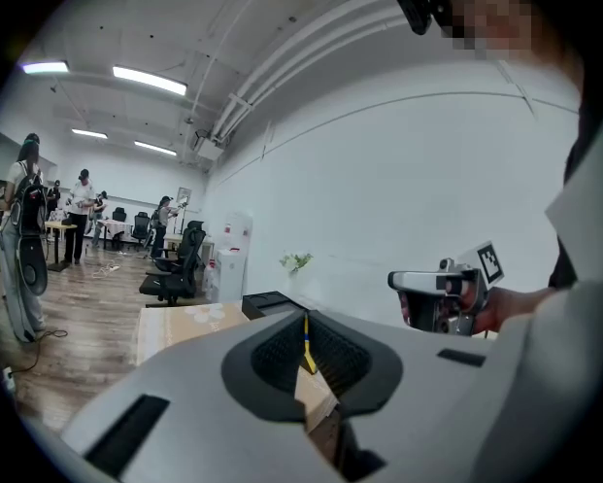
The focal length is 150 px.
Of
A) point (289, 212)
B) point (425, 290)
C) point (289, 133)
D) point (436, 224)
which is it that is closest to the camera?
point (425, 290)

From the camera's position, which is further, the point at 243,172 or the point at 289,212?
the point at 243,172

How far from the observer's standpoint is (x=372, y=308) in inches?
27.57

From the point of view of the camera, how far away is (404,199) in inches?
25.70

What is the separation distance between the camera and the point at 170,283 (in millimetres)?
1172

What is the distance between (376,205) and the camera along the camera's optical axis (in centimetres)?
75.6

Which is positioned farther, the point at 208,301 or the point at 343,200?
the point at 208,301

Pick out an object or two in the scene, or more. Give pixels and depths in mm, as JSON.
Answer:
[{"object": "black box", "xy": [269, 304], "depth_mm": 614}]

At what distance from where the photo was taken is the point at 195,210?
465.7 cm

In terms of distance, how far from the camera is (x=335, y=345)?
0.243 ft

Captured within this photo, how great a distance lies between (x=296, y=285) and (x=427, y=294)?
0.995m

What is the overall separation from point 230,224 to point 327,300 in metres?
1.318

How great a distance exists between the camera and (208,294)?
1938mm

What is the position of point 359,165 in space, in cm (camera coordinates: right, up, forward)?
(37.4, 48.6, 84.2)

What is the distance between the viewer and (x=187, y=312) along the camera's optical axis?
49.0cm

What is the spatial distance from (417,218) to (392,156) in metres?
0.390

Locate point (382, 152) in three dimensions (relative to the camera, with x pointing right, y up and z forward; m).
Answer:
(0.491, 0.544, 0.744)

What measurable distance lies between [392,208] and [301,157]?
934mm
